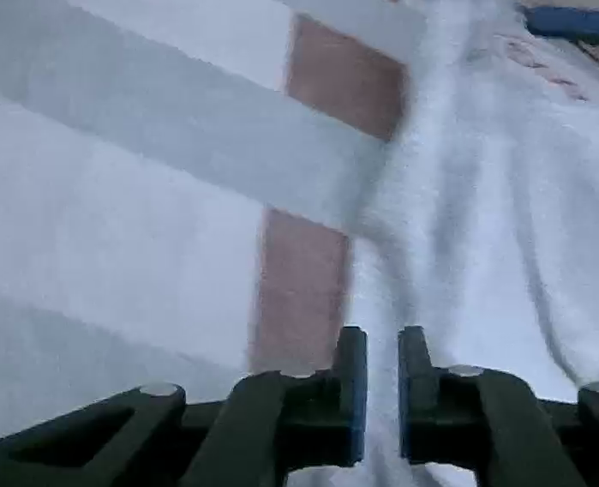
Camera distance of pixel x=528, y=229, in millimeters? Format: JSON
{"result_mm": 337}
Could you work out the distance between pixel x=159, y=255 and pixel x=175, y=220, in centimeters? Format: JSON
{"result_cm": 1.8}
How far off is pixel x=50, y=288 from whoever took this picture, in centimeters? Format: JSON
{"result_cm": 19.3}
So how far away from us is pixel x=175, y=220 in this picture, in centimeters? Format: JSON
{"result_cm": 23.4}
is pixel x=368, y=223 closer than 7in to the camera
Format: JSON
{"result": false}
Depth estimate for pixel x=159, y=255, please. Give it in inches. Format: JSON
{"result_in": 8.7}
